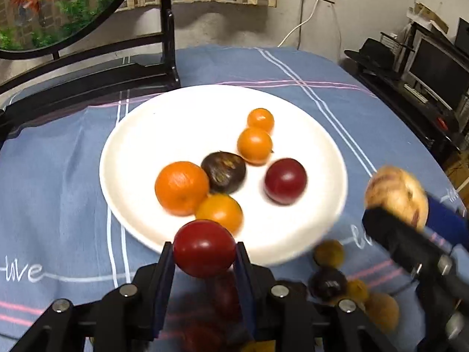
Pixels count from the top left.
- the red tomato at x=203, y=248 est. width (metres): 0.031
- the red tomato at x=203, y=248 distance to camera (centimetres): 10.3
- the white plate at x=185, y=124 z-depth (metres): 0.281
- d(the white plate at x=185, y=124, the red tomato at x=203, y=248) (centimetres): 21.0
